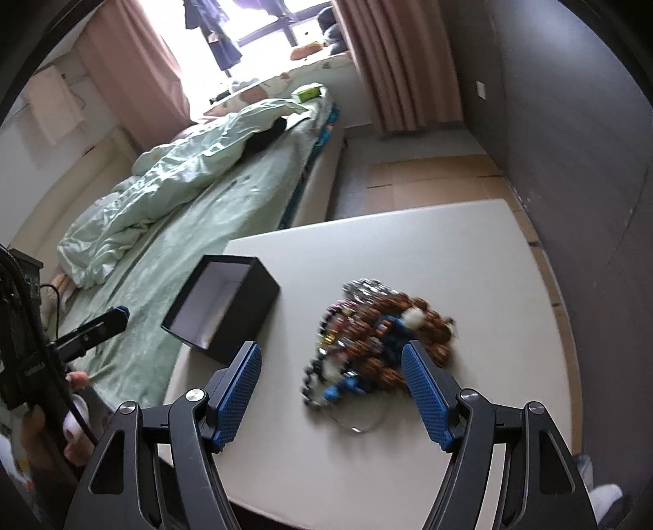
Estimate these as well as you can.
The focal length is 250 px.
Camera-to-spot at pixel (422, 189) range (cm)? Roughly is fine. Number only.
102

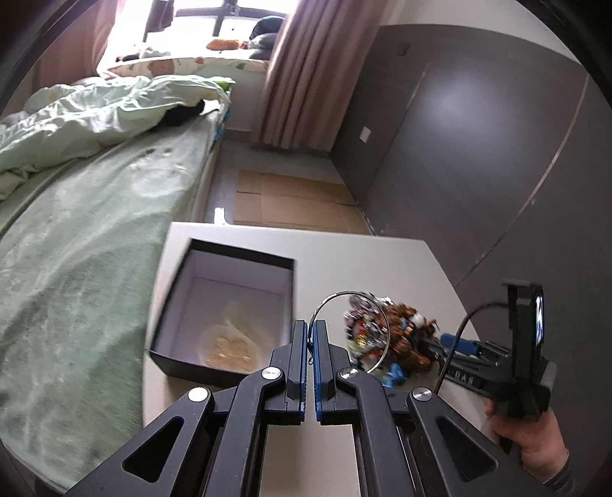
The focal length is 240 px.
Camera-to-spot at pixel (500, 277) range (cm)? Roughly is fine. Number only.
52

